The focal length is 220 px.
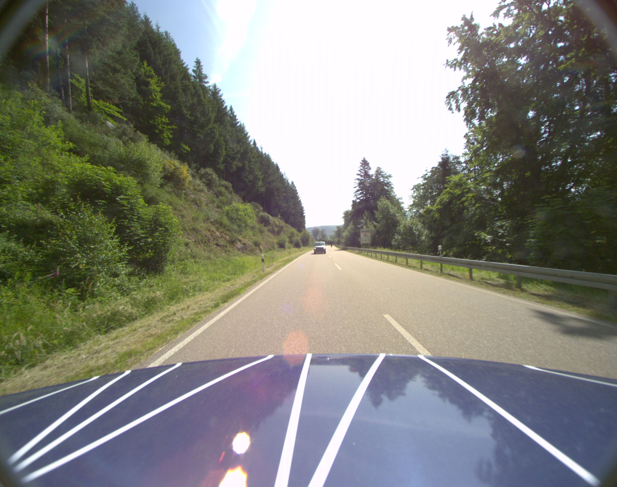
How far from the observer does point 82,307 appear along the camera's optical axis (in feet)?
17.8

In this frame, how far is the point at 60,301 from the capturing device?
5.09 meters

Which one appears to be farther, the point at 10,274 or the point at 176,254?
the point at 176,254

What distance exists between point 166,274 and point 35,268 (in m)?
3.63

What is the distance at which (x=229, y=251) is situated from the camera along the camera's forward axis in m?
20.6

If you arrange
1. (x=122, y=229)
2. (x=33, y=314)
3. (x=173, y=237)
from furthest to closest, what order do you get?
(x=173, y=237) > (x=122, y=229) > (x=33, y=314)

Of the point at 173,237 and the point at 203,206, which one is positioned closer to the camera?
the point at 173,237

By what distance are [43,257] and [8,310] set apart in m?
2.03

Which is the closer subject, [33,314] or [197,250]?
[33,314]

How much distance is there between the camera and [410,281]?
9.04m

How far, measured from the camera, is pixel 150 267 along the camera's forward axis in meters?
8.76

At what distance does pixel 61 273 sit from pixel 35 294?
1.48 metres

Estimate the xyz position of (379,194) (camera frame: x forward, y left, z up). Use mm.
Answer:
(61762, -19969, 14598)

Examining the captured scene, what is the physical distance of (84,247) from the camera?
6.07 m

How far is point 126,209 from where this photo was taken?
765 centimetres

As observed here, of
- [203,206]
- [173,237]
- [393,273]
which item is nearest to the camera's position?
[173,237]

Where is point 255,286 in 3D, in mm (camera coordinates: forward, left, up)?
(9212, 2294, -1723)

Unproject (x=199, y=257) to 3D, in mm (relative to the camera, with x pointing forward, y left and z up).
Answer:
(13345, 6803, -689)

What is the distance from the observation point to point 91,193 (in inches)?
281

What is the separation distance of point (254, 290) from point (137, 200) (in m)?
5.42

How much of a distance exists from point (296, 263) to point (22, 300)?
1502cm

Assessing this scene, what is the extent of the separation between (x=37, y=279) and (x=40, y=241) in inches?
71.5

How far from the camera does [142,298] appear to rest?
6.83 m
